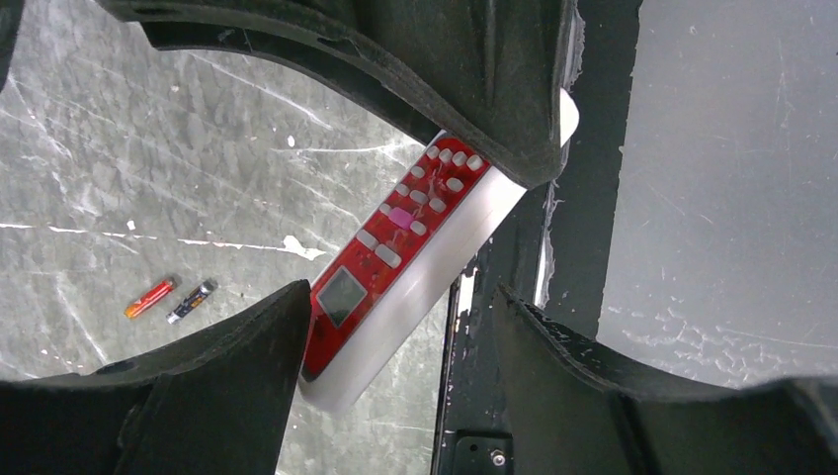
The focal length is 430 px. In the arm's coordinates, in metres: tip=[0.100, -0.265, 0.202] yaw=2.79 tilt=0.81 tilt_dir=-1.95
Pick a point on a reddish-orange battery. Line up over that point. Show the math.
Reddish-orange battery: pixel (167, 286)
Spot straight below the gripper: (400, 290)
Error right in the picture ≈ -0.184 m
Error up in the picture ≈ -0.033 m
Picture right, in the arm's axes = (cos(yaw), sin(yaw)) = (cos(2.79), sin(2.79)) = (-0.939, 0.344)
Picture up, in the arm's axes = (-sin(yaw), cos(yaw)) = (-0.344, -0.939)
Move = error right × picture right + error up × picture up = -0.184 × (-0.939, 0.344) + (-0.033) × (-0.344, -0.939) = (0.184, -0.032) m
New position = tip + move = (0.100, -0.265) + (0.184, -0.032) = (0.284, -0.297) m
Length of the move = √(0.184² + (-0.032)²) = 0.187 m
Lined up already (within 0.02 m)? 0.187 ≥ 0.02, so no
